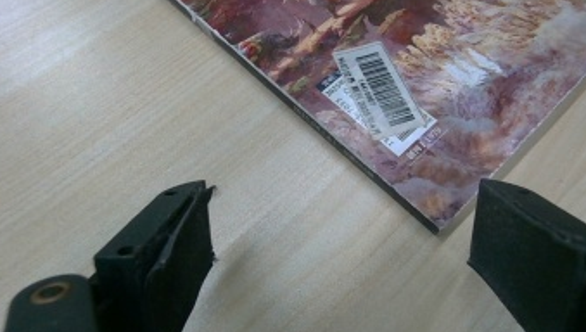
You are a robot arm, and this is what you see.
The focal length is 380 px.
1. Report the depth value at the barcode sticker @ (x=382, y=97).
0.129 metres
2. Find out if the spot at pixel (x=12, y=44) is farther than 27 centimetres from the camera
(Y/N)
N
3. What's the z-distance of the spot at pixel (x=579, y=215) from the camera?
0.111 metres
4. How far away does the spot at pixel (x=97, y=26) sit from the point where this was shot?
0.164 metres
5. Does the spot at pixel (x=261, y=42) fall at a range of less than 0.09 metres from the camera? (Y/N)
N
